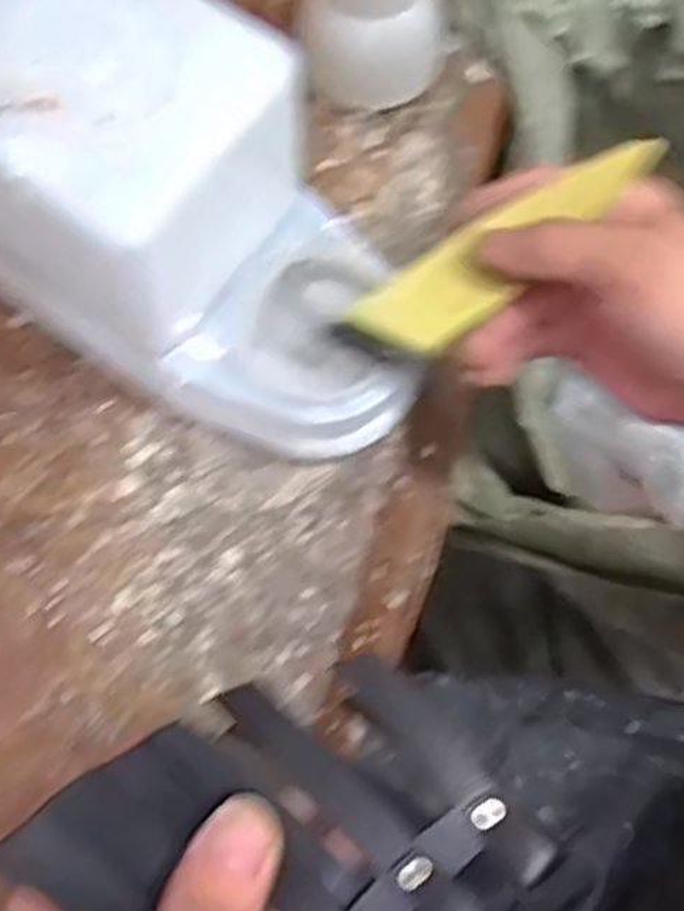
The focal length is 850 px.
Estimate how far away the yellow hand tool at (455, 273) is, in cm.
32.8
